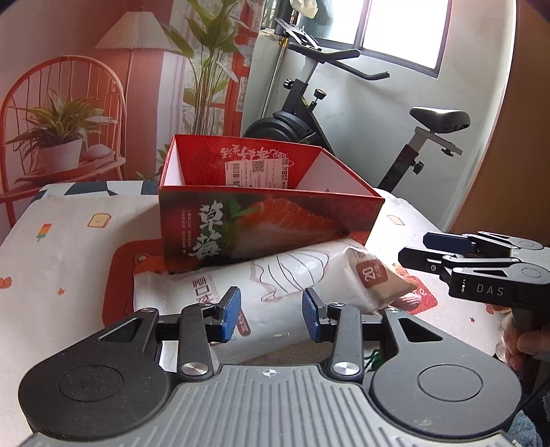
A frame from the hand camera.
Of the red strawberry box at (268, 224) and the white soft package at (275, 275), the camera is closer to the white soft package.
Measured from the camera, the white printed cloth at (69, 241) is 32.5 centimetres away.
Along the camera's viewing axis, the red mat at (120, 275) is 30.4 centimetres out.
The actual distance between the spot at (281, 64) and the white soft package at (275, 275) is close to 151.8 centimetres.
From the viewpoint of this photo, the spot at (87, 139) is 57.5 centimetres away.
